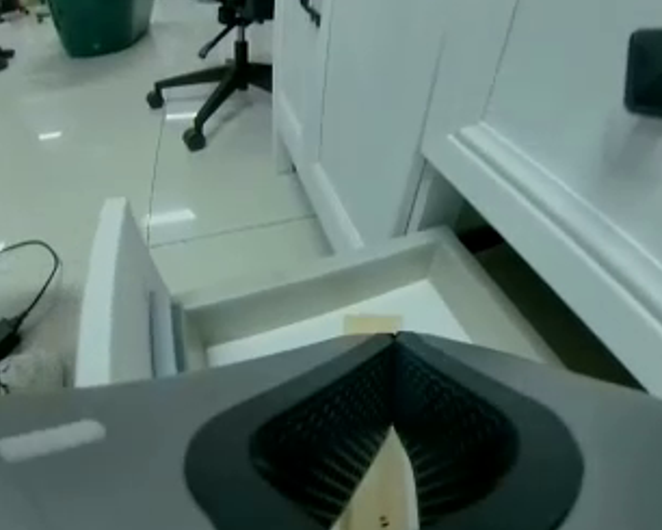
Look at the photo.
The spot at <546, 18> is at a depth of 9 cm.
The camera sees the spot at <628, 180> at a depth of 9 cm.
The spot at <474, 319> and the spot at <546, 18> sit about 23 cm from each other.
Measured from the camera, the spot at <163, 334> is 20 cm away.
